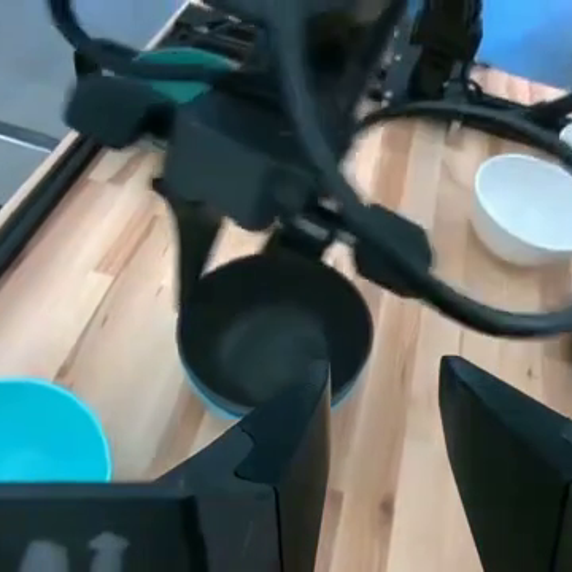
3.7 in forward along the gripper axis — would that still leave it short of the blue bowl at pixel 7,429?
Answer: Yes.
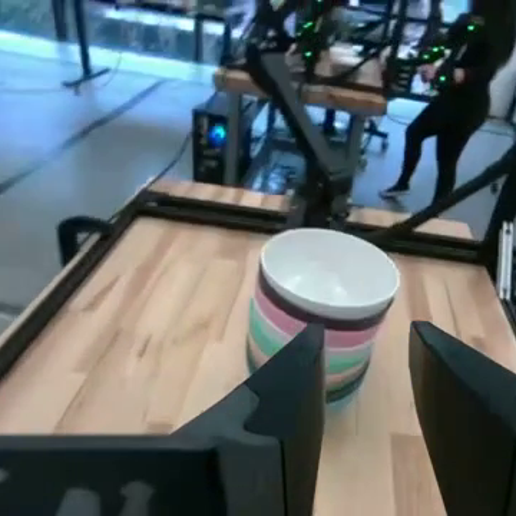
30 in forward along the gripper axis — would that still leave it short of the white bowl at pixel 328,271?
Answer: No.
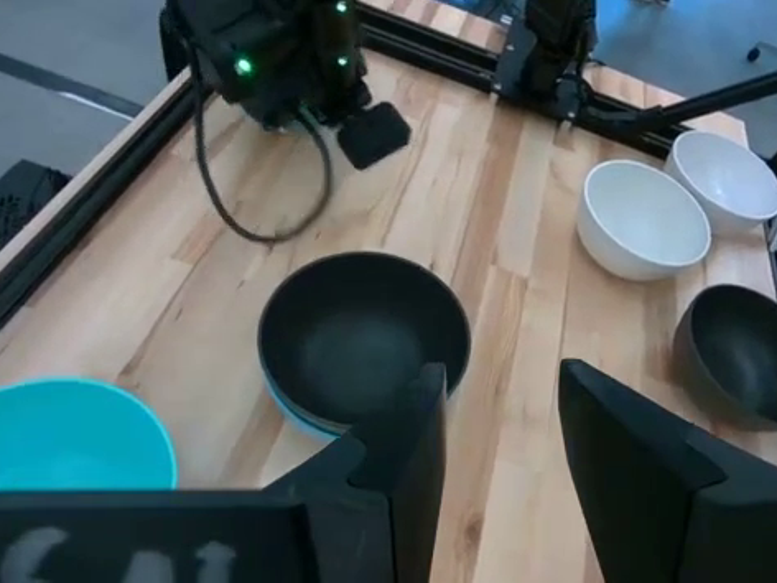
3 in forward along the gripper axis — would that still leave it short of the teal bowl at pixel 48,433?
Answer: Yes.
